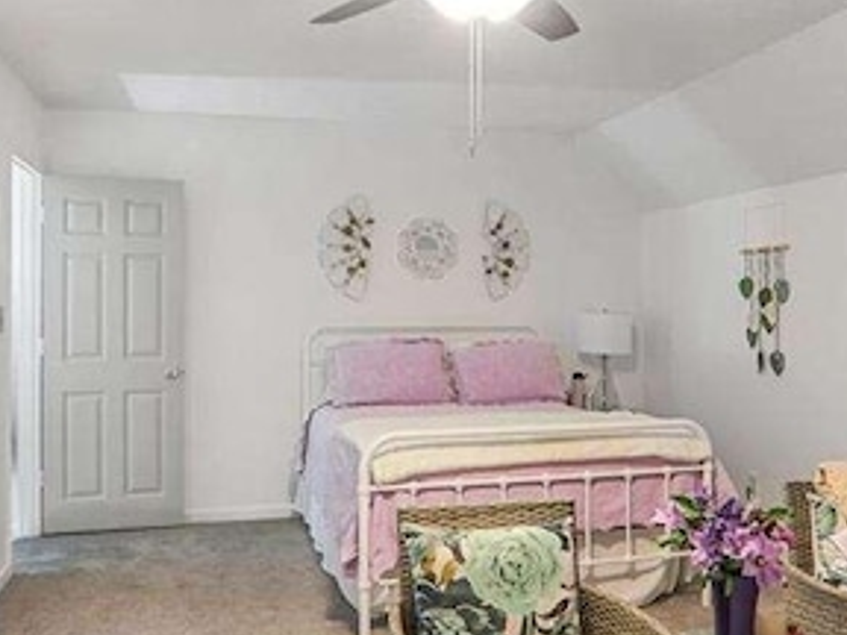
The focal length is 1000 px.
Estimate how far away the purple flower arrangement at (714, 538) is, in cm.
230.3
